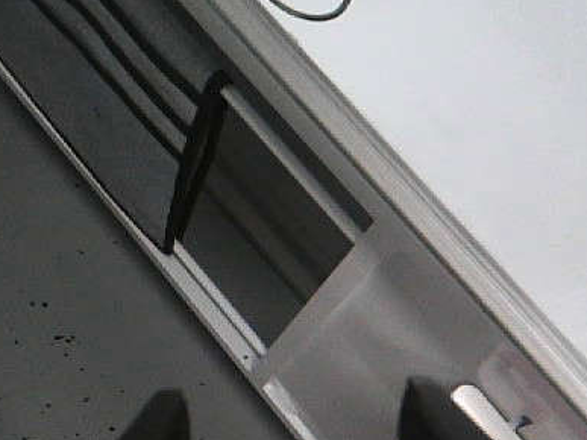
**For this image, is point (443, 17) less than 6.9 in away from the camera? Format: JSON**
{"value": false}

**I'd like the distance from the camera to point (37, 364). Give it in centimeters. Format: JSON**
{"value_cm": 106.3}

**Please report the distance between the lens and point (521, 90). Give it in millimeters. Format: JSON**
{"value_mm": 323}

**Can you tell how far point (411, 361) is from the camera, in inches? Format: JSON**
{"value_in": 19.7}

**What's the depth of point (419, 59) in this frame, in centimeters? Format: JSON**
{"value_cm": 34.3}

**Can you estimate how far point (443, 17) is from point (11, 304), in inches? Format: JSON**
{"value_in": 36.4}

